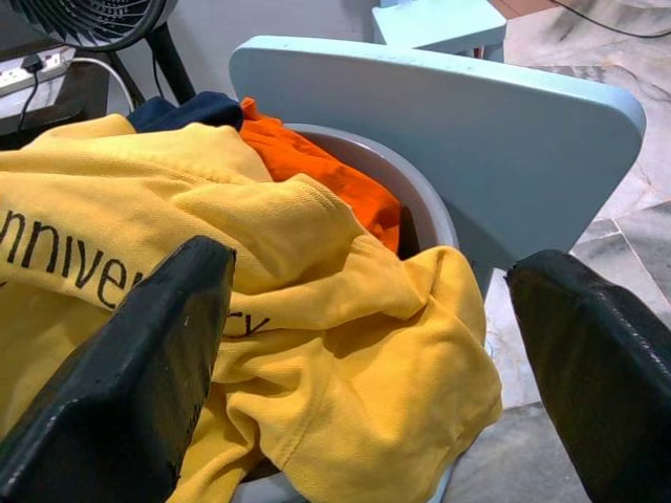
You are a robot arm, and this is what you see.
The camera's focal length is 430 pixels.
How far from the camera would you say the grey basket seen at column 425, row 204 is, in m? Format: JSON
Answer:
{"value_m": 0.332}
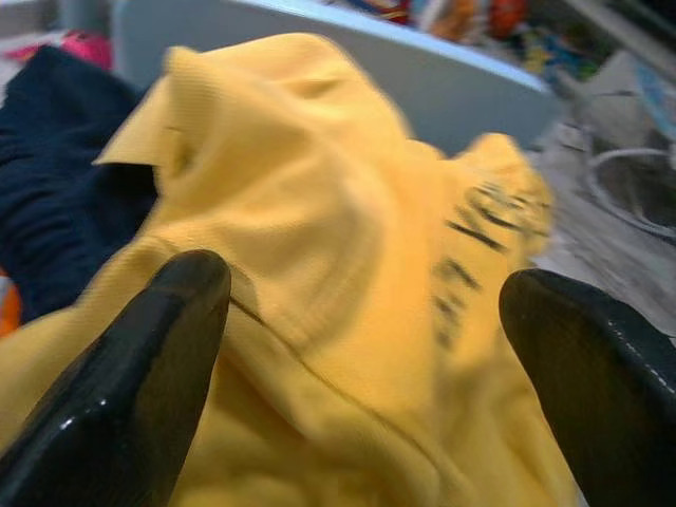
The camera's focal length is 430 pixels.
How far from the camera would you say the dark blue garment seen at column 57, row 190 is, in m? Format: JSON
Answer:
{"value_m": 0.158}
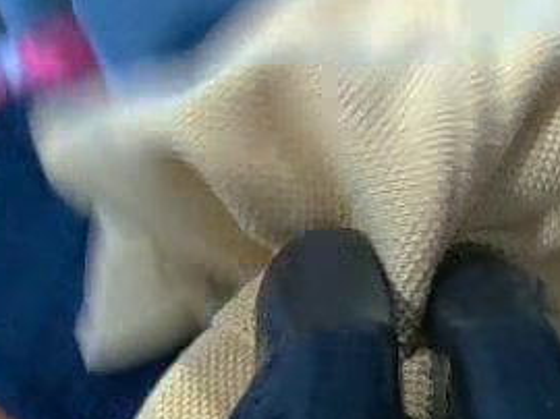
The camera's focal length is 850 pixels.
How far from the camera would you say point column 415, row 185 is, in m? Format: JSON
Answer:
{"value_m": 0.087}
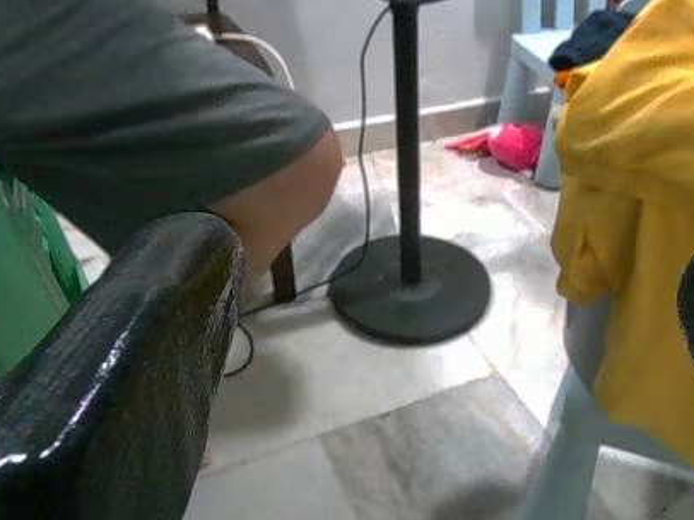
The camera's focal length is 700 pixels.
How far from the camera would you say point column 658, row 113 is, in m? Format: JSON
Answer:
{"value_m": 0.487}
